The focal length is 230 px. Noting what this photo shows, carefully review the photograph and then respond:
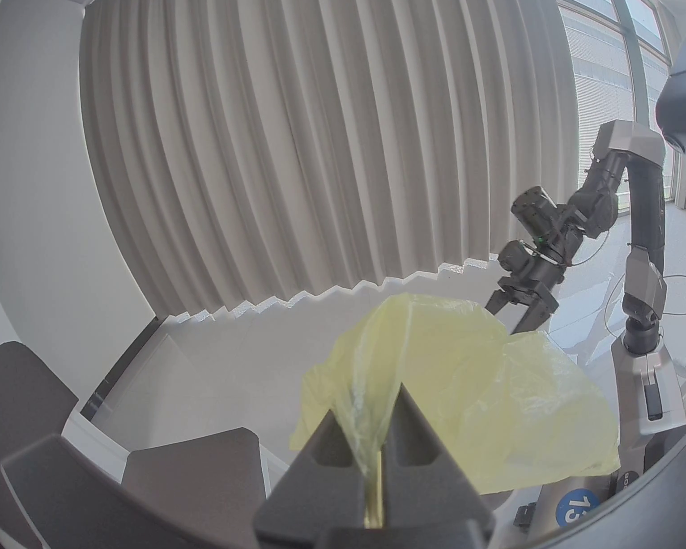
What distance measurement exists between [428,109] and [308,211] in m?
0.919

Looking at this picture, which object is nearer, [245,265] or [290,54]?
[290,54]

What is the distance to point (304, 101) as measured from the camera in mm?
1005

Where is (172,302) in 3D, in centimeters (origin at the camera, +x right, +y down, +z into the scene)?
(-140.1, 25.0, 169.0)

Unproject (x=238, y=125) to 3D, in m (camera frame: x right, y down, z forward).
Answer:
(-0.604, -0.812, 1.090)

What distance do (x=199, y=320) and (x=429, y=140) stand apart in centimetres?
206.4

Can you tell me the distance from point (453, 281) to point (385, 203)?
663mm

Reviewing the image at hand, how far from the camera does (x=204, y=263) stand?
1467 millimetres

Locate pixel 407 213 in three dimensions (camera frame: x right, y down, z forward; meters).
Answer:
(0.391, -0.369, 1.348)

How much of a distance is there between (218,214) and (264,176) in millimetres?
377

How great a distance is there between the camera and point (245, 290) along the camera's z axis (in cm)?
159.1

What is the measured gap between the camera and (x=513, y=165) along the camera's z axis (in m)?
1.117

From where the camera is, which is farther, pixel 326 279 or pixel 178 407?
pixel 326 279

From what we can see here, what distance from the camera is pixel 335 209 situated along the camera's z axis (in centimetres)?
131.5

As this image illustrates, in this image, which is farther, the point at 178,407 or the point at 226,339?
the point at 226,339

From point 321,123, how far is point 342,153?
0.668 ft

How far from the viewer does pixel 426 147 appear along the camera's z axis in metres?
1.121

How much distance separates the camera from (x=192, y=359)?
130.4cm

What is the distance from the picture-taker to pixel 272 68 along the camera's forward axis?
96.8 cm

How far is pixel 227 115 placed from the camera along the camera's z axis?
40.77 inches

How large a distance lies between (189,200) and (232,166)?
1.255 ft
